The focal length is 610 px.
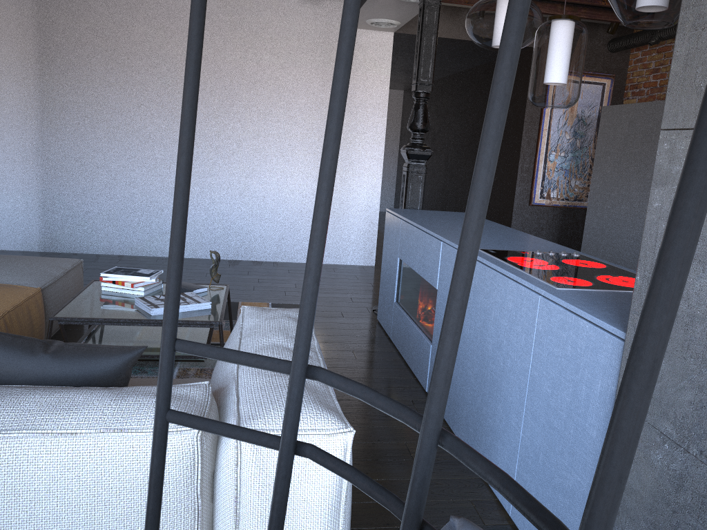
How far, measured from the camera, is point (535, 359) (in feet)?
6.62

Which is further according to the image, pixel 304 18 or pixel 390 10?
pixel 304 18

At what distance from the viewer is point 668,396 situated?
4.46 ft

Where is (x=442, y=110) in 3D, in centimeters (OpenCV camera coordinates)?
(139, -246, 950)

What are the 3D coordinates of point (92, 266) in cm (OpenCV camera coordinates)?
(-241, -3, 564)

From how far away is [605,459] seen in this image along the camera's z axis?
239 mm

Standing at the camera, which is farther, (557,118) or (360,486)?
(557,118)

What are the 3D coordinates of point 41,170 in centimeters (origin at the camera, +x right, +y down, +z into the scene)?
(-303, -96, 595)

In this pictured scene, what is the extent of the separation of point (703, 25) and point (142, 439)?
57.9 inches

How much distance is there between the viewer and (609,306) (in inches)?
72.1

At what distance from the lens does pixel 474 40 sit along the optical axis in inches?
115

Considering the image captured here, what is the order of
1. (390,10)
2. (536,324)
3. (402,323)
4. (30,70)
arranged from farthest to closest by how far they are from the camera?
(30,70), (390,10), (402,323), (536,324)

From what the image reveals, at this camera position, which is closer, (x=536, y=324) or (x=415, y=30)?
(x=536, y=324)

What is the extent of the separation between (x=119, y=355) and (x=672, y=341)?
133cm

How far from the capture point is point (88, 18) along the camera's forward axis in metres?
5.75

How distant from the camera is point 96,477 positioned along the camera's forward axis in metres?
1.26

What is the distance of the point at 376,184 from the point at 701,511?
214 inches

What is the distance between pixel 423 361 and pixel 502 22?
1.72m

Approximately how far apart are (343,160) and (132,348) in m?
4.98

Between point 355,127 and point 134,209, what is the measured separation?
2386mm

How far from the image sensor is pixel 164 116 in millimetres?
6025

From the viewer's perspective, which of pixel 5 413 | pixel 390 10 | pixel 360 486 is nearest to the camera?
pixel 360 486

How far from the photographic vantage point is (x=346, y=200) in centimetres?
647
